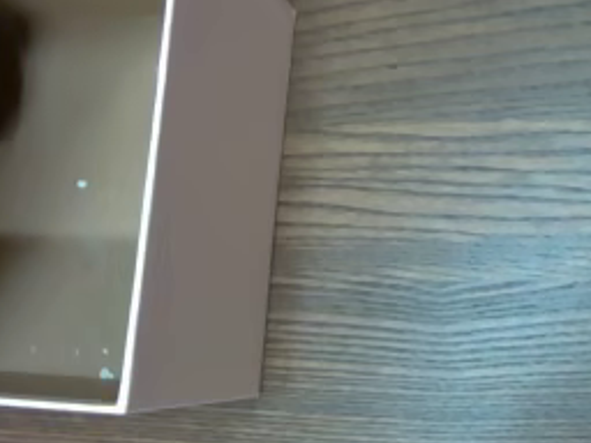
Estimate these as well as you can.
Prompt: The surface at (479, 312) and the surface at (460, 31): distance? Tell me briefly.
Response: Close to 0.13 m.

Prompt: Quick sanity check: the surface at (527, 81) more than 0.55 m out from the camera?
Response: No

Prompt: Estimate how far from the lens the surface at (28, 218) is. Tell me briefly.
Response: Approximately 0.41 m.

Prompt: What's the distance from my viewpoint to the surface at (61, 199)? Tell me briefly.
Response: Somewhere near 0.40 m.

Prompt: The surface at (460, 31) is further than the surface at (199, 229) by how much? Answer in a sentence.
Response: It's 0.05 m farther away.

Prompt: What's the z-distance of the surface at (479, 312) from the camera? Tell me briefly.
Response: Maybe 0.32 m.

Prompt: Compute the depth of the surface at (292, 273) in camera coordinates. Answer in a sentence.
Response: The depth is 0.35 m.

